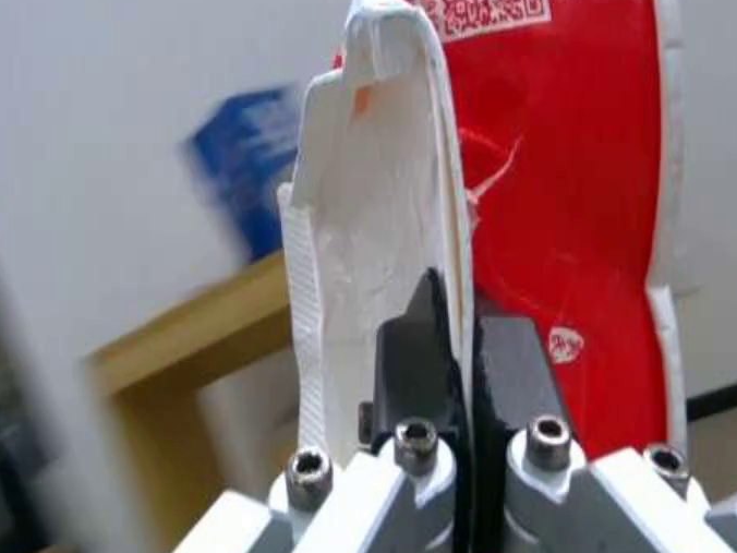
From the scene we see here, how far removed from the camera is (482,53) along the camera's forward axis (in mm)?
158

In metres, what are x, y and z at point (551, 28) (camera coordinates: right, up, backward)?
(0.055, 0.056, -0.158)

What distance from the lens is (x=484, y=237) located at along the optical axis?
159 millimetres

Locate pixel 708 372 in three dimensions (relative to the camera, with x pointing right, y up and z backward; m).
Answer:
(0.939, -0.198, -1.389)

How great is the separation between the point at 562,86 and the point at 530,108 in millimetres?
11

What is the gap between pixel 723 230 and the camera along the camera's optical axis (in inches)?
51.94

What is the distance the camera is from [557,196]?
0.526 feet

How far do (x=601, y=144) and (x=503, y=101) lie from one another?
0.032m

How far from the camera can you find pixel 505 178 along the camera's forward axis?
0.524 ft

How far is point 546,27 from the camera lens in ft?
0.520

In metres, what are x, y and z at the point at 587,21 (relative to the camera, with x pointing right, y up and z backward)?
(0.066, 0.058, -0.158)

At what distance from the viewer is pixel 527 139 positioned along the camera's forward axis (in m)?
0.159

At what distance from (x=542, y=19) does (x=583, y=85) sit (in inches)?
0.77

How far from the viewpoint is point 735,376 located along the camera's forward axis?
4.488 ft

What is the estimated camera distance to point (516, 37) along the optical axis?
0.519 feet
